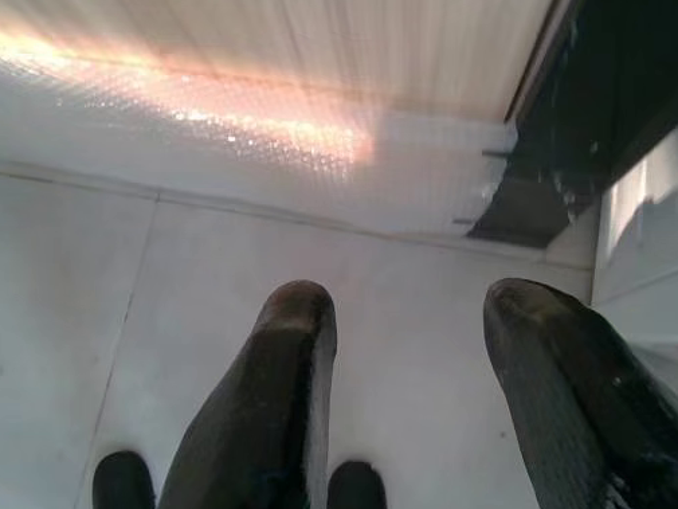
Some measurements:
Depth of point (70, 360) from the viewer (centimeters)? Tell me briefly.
The z-distance from the camera to point (70, 360) is 70.2 cm.

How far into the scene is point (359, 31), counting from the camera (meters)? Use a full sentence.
The estimated depth of point (359, 31) from the camera is 0.353 m.

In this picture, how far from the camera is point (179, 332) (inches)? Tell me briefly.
The camera sees point (179, 332) at a depth of 27.6 in.

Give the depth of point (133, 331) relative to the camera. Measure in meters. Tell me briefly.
Point (133, 331) sits 0.705 m from the camera.

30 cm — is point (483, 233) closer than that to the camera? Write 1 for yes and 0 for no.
0

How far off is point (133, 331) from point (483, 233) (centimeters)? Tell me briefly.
The estimated distance from point (133, 331) to point (483, 233) is 47.1 cm.

